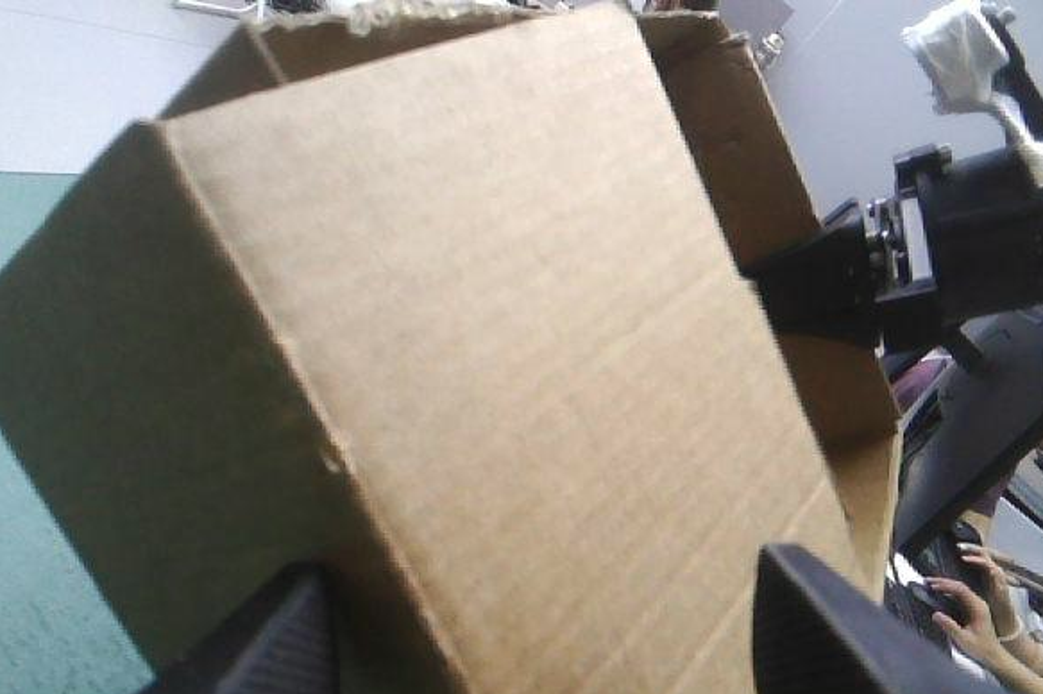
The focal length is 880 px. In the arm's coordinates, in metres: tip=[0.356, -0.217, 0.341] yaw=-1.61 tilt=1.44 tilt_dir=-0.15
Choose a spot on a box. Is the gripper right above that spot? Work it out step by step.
Box: pixel (399, 313)
Spot straight below the gripper: (507, 649)
Offset right in the image ≈ -0.037 m
Offset up in the image ≈ 0.024 m
Image right, in the arm's axes = (cos(yaw), sin(yaw)) = (cos(-1.61), sin(-1.61)) = (-0.039, -0.999)
Image up, in the arm's axes = (-sin(yaw), cos(yaw)) = (0.999, -0.039)
Move = offset right × image right + offset up × image up = -0.037 × (-0.039, -0.999) + 0.024 × (0.999, -0.039) = (0.025, 0.036) m
Goal = tip + move = (0.356, -0.217) + (0.025, 0.036) = (0.381, -0.181) m
Distance to move = √(0.025² + 0.036²) = 0.044 m
Lined up (within 0.02 m)? 0.044 ≥ 0.02, so no
